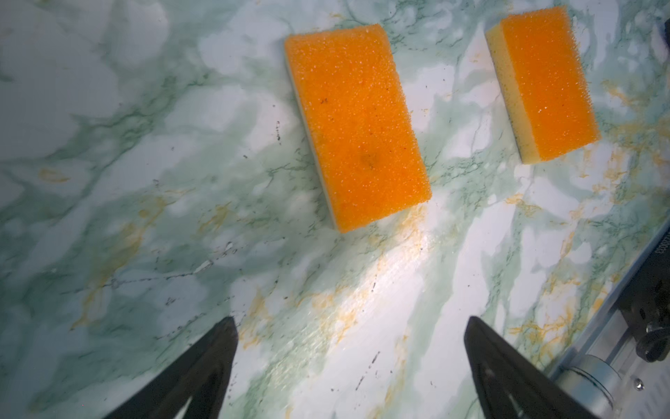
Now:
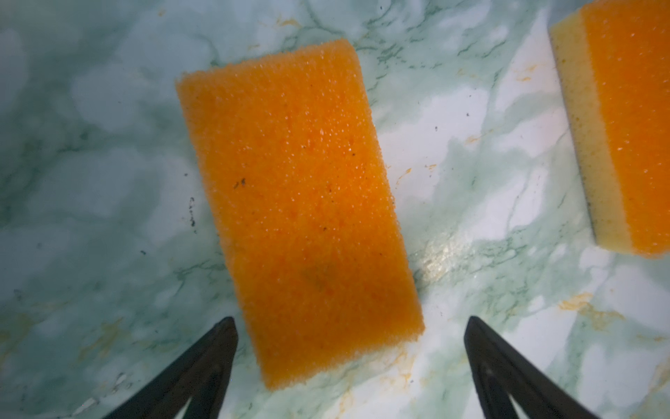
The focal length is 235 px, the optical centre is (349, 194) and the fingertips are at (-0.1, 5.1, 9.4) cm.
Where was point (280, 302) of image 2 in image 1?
[348, 175]
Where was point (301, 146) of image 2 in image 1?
[358, 82]
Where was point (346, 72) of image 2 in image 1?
[381, 42]
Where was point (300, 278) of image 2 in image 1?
[360, 160]
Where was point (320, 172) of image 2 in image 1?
[369, 98]
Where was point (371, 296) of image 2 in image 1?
[401, 174]
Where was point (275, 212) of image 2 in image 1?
[344, 119]
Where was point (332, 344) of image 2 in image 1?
[380, 203]
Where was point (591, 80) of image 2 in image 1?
[509, 61]
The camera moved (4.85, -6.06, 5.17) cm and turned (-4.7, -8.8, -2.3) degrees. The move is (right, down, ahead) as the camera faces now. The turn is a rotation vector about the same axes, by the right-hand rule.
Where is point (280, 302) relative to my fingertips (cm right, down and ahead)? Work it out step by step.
Same point in image 1: (348, 175)
Lens distortion: small
Without the rotation = (348, 175) rotated by (4.7, 8.8, 2.3) degrees = (386, 156)
Shift in y = 156 - 302 = -146 px
Pixels from centre = 156 - 194 = -38 px
Depth = (focal length * move down - pixels from centre * move ahead) / shift = (235 * (-6.06) - (-38) * 5.17) / (-146) = (-1424.1 - (-196.46)) / (-146) = -1227.64 / (-146) = 8.4 cm
Right of the camera ≈ -2.5 cm
Down from the camera ≈ 3.6 cm
From the fingertips = (right, down, depth) - fingertips = (-2.5, 3.6, 8.4) - (-0.1, 5.1, 9.4) = (-2.4, -1.5, -1.0) cm
Between the fingers? maybe
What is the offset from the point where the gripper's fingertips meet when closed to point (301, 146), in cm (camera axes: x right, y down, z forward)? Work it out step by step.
Same point in image 1: (358, 82)
Lens distortion: small
Without the rotation = (358, 82) rotated by (4.7, 8.8, 2.3) degrees = (401, 56)
Shift in x = 401 - 301 = 100 px
Pixels from centre = 401 - 349 = 52 px
Depth = (focal length * move right - pixels from centre * move ahead) / shift = (235 * 4.85 - 52 * 5.17) / 100 = (1139.75 - 268.84) / 100 = 870.91 / 100 = 8.7 cm
Right of the camera = (x - centre x) * depth / focal length = (301 - 349) * 8.7 / 235 = -1.8 cm
Down from the camera = (y - centre y) * depth / focal length = (146 - 194) * 8.7 / 235 = -1.8 cm
From the fingertips = (right, down, depth) - fingertips = (-1.8, -1.8, 8.7) - (-0.1, 5.1, 9.4) = (-1.7, -6.9, -0.7) cm
Between the fingers? no
